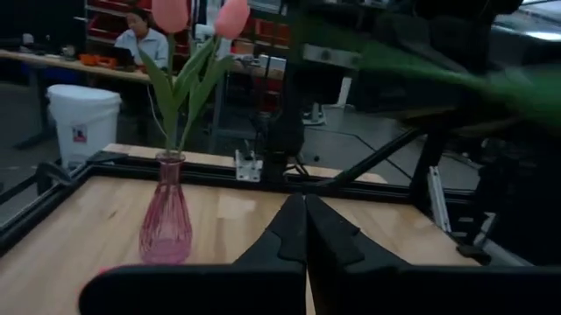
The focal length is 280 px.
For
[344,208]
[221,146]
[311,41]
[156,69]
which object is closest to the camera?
[311,41]

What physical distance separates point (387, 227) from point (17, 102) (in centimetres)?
409.7

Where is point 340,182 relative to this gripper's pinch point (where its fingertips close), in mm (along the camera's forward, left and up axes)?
(556, -126, -33)

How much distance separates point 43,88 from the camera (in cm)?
248.6

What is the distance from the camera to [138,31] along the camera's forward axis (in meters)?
2.770

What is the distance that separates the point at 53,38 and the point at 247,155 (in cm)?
318.9

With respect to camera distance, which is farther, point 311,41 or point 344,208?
point 344,208

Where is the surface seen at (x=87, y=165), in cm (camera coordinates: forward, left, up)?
(55.0, 38.2, -1.1)

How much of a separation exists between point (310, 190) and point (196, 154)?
1.041ft

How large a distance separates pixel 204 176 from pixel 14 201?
6.021ft

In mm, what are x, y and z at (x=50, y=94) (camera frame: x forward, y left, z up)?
(1968, 1627, 458)

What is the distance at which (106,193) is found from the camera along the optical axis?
19.85 inches

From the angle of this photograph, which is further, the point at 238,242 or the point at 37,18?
the point at 37,18

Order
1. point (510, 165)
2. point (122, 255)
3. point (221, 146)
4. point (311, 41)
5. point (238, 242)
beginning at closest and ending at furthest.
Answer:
point (311, 41)
point (122, 255)
point (238, 242)
point (510, 165)
point (221, 146)

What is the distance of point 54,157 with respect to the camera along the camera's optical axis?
232.9 centimetres

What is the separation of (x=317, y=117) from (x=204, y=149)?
136.7 centimetres

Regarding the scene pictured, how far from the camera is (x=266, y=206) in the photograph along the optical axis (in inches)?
22.33

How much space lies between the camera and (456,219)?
0.736 meters

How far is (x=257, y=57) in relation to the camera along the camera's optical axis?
2.618m

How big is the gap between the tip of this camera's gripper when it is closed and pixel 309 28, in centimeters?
12.7

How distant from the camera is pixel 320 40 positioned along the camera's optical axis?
18.2 cm

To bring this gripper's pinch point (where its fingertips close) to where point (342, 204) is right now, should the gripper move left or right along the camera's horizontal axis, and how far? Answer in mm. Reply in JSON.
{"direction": "right", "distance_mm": 124}

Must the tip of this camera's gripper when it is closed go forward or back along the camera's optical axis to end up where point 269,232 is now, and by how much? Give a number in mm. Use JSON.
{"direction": "back", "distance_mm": 36}

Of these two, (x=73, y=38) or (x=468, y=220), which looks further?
(x=73, y=38)

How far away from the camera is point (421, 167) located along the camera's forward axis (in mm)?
684

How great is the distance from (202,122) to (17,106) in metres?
1.948

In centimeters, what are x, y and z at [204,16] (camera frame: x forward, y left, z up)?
(230.2, 63.4, 117.7)
